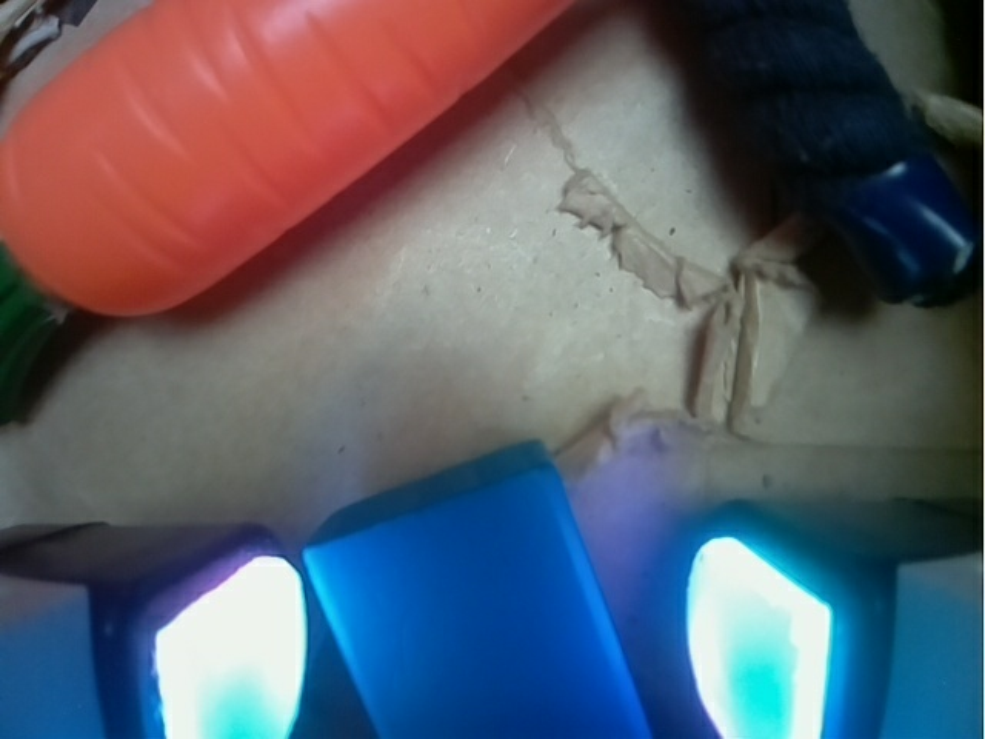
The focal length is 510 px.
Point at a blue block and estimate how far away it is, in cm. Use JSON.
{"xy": [456, 585], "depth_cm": 6.6}
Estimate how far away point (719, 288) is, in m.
0.08
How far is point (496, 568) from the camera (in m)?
0.07
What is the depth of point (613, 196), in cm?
8.3
